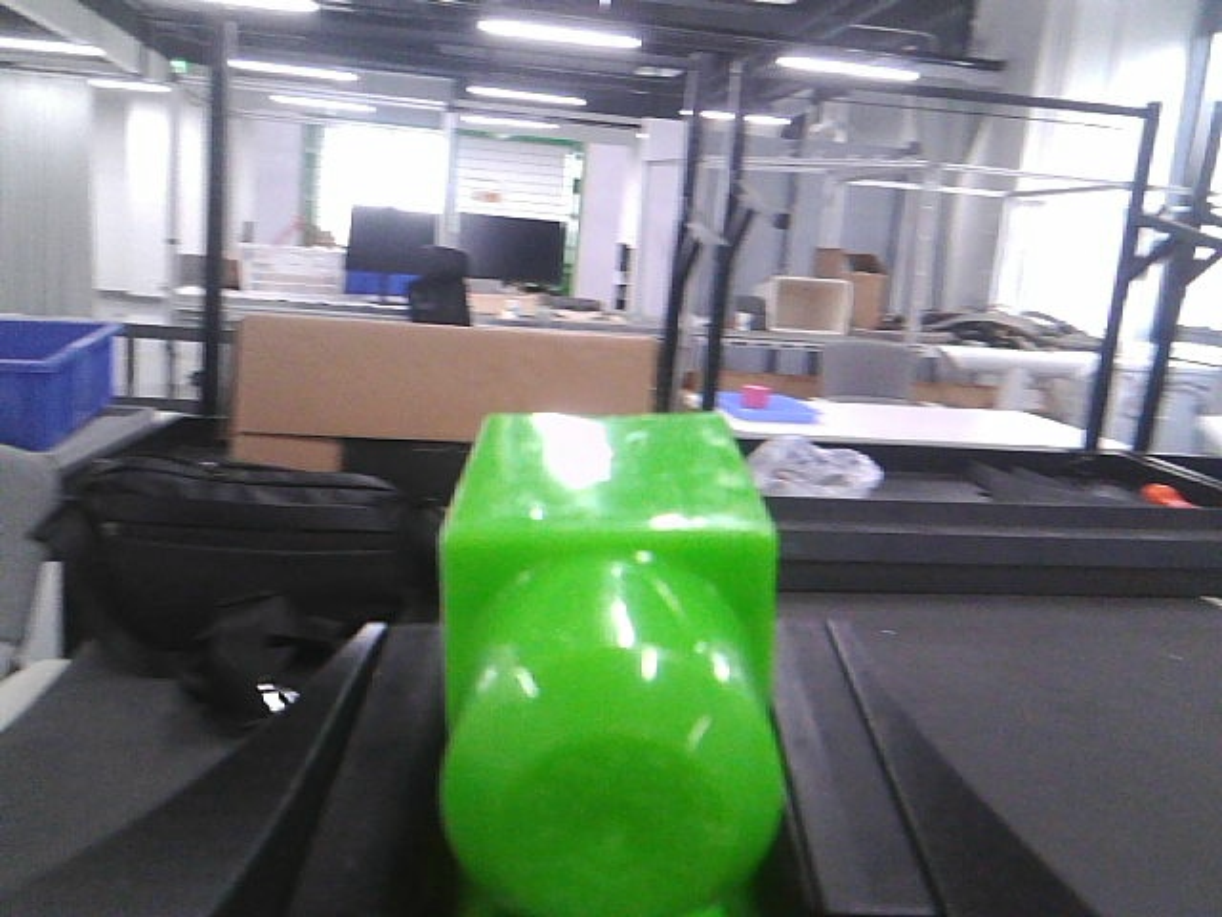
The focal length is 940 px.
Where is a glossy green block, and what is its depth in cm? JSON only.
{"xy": [611, 575], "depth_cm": 8.7}
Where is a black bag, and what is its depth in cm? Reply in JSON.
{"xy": [231, 545], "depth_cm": 79.9}
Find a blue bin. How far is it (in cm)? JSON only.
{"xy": [48, 373], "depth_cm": 145.3}
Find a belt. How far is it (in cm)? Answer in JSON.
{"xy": [1032, 747], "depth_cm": 77.9}
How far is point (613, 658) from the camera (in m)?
0.080
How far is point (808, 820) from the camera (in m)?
0.080
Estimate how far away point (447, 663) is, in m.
0.091
